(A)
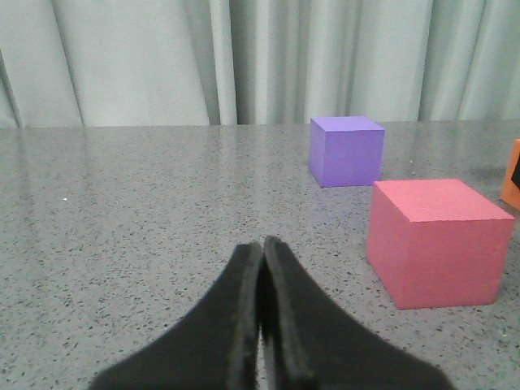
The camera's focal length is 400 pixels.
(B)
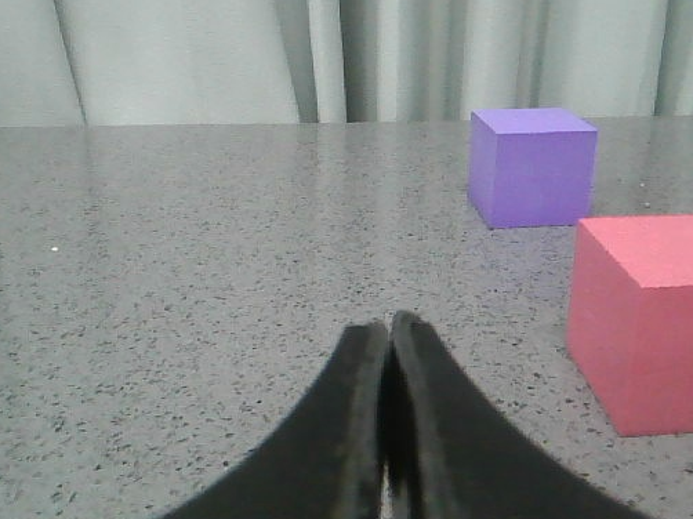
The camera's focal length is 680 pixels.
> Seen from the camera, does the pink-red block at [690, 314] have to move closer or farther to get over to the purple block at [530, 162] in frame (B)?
farther
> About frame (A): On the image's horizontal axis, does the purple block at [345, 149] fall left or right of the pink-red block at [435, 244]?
left
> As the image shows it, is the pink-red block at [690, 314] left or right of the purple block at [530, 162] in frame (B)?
right
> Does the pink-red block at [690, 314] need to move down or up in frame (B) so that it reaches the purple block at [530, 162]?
up
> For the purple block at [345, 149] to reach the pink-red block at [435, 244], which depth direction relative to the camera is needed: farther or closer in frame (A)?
closer
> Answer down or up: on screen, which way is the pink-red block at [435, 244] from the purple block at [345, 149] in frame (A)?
down
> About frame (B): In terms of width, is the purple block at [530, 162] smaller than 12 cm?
yes
